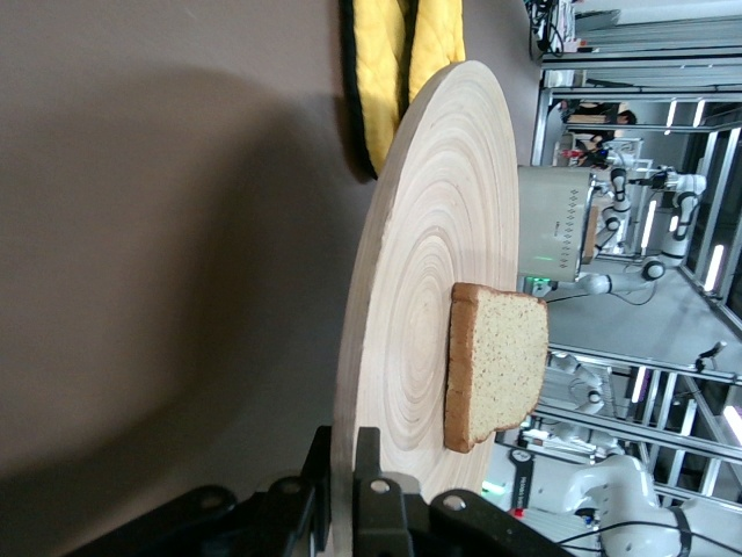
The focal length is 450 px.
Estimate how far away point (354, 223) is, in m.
0.31
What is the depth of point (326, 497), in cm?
13.3
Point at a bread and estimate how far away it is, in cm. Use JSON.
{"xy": [499, 335], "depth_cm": 29.3}
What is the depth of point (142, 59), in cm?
14.7
